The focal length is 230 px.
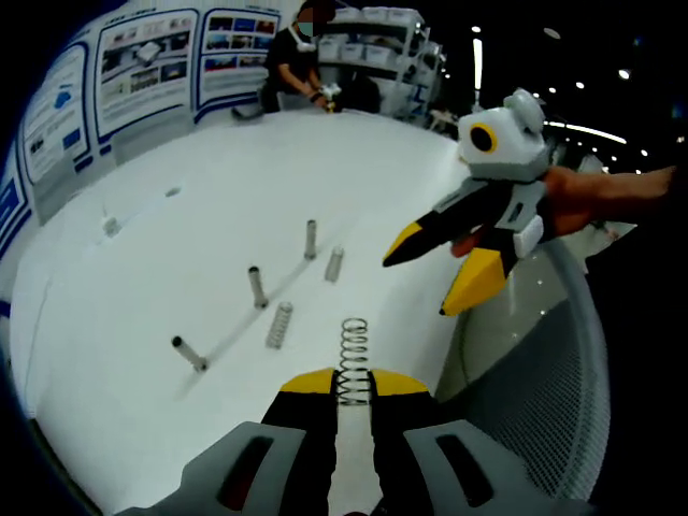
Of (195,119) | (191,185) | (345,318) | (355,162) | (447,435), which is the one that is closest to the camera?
(447,435)

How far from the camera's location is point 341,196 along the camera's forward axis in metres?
0.45

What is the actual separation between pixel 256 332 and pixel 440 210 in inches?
8.84

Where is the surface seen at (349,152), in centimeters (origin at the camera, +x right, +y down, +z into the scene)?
(0.8, -35.6, 67.2)

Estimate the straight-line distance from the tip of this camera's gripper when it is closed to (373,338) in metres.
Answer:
0.13

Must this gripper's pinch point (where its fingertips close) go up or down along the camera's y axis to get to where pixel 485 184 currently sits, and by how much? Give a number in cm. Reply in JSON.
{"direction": "up", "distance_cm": 13.0}

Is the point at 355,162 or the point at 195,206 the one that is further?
the point at 355,162

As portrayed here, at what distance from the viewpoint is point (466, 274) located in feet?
0.41

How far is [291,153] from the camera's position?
0.60m

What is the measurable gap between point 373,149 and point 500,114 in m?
0.68

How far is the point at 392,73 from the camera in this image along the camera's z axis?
1880mm

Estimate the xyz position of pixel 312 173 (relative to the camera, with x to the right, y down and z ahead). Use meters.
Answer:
(-0.084, -0.212, 0.509)

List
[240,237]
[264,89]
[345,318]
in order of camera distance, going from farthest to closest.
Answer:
[264,89]
[240,237]
[345,318]

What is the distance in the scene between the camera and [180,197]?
0.38m

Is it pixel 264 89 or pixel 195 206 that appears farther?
pixel 264 89

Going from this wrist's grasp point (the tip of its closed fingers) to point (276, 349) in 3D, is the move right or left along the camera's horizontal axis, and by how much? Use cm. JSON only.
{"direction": "left", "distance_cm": 7.7}

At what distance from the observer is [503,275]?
0.392ft

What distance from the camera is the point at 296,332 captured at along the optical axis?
0.23 metres

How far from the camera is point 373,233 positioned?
377mm

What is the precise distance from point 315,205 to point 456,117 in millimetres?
6057

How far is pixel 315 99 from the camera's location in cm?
118.5

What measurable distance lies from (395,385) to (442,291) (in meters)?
0.25

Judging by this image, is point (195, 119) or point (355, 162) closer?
point (355, 162)

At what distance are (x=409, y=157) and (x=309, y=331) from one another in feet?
2.41

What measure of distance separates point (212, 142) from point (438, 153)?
96.4 cm

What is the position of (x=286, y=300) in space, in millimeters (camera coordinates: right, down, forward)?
(-72, 44, 260)

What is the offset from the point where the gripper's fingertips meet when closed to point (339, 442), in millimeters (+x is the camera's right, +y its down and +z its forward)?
(-11, 104, 44)
